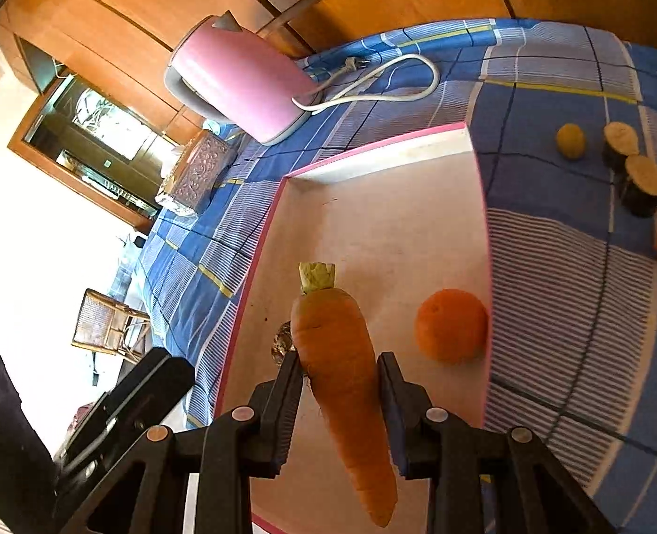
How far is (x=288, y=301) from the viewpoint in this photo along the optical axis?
0.245 m

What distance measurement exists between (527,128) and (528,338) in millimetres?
170

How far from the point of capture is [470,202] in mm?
180

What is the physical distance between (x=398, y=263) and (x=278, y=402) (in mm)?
138

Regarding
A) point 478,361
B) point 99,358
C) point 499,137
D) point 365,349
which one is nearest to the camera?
point 365,349

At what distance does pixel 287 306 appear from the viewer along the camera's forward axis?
0.800 feet

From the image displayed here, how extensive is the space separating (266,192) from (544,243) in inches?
12.93

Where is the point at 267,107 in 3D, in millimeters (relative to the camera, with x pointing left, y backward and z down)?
(93, -385, -243)

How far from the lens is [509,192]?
168 mm

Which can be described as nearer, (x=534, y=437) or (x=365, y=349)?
(x=534, y=437)

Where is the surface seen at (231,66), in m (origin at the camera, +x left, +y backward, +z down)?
(0.142, -0.327, -0.290)

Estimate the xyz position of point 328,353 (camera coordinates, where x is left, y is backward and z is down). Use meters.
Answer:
(0.000, -0.105, 0.032)

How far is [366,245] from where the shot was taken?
22.1 centimetres

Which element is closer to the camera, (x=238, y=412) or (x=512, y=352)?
(x=238, y=412)

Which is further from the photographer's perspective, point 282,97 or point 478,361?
point 282,97

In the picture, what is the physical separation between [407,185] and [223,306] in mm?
229

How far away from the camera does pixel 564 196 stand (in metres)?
0.141

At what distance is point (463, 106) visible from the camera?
22.5cm

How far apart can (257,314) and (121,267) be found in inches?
92.51

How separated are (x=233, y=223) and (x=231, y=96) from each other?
199 millimetres

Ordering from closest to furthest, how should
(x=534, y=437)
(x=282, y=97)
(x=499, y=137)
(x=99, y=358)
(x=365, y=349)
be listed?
(x=534, y=437)
(x=365, y=349)
(x=499, y=137)
(x=282, y=97)
(x=99, y=358)

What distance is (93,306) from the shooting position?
1.430 m

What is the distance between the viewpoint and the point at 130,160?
3.254m
